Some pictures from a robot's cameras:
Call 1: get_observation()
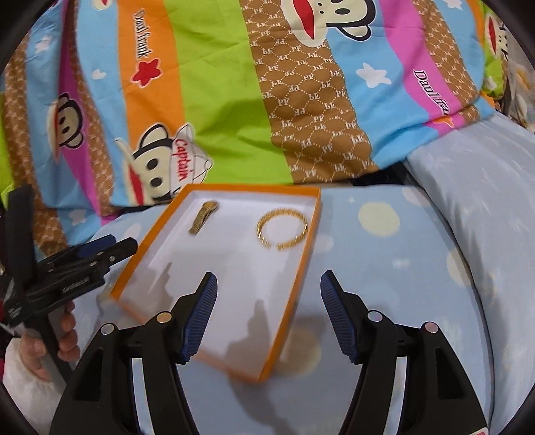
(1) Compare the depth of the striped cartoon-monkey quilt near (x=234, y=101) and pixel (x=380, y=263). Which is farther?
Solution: the striped cartoon-monkey quilt near (x=234, y=101)
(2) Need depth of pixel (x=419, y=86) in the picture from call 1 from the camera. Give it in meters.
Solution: 0.250 meters
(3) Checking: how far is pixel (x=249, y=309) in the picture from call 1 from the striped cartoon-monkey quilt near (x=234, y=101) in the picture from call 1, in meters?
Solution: 0.308 meters
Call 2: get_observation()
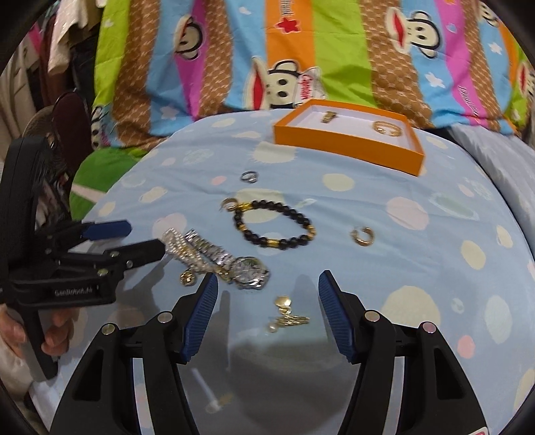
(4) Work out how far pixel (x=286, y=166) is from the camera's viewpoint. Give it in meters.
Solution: 0.243 meters
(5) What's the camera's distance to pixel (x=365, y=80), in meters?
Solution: 0.389 meters
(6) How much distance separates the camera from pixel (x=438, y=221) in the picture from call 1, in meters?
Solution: 0.191 meters
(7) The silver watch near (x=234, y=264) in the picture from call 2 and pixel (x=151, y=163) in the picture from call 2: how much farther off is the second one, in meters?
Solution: 0.162 meters
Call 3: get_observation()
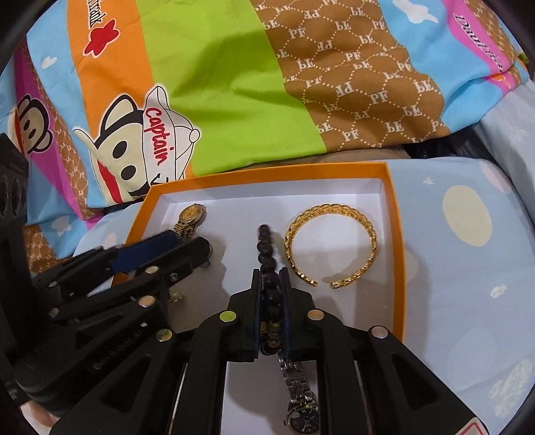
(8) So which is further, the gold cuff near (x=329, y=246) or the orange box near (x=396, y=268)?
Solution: the gold cuff
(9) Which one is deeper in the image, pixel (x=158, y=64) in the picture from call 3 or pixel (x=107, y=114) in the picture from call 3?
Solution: pixel (x=107, y=114) in the picture from call 3
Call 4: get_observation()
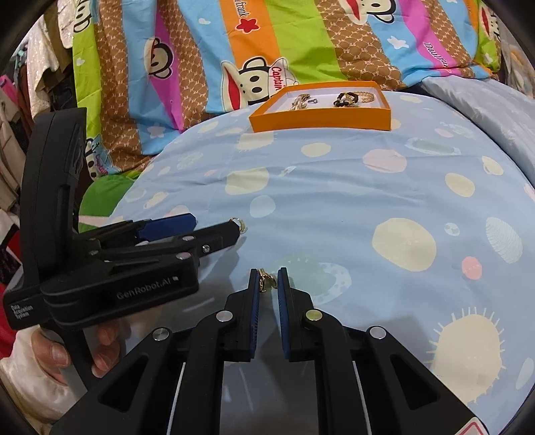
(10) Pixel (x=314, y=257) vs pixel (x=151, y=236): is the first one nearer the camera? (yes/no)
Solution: yes
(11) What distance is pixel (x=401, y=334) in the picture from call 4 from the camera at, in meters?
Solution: 0.086 meters
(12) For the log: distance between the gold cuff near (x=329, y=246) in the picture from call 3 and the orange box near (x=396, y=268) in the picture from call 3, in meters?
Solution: 0.046 meters
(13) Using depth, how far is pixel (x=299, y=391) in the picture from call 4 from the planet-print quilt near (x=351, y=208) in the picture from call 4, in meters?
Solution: 0.134 meters
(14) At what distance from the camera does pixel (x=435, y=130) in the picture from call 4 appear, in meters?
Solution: 0.196 meters
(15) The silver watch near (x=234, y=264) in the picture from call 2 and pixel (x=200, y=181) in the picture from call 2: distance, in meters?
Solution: 0.140 meters
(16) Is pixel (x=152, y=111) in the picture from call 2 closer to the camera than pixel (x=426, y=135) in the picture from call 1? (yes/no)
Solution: no
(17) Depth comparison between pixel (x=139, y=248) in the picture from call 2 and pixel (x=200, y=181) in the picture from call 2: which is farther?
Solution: pixel (x=200, y=181) in the picture from call 2
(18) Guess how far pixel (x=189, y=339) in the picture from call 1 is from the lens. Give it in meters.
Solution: 0.067 meters
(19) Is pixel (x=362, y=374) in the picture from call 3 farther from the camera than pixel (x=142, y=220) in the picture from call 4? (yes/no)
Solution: no
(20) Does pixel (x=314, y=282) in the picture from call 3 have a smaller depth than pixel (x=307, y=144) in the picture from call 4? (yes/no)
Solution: yes
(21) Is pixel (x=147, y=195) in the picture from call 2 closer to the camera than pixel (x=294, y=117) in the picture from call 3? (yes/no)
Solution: no
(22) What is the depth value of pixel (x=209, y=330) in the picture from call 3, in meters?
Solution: 0.067 meters
